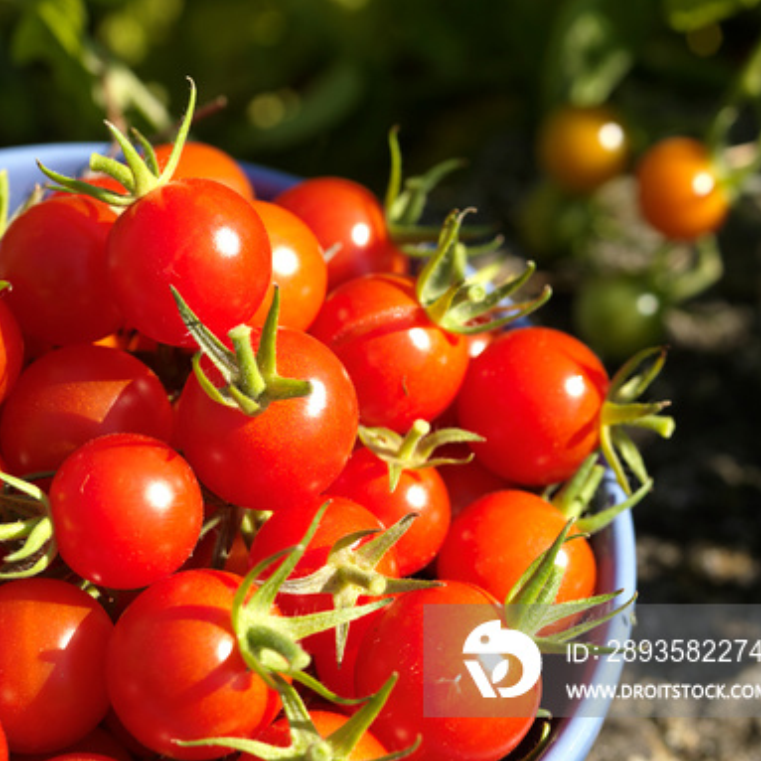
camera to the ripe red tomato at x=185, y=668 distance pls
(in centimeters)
~28.8 centimeters
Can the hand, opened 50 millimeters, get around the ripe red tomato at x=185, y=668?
Yes
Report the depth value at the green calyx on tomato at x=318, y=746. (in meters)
~0.285 meters
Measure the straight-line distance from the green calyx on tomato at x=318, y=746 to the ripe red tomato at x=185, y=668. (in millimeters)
~22 millimeters
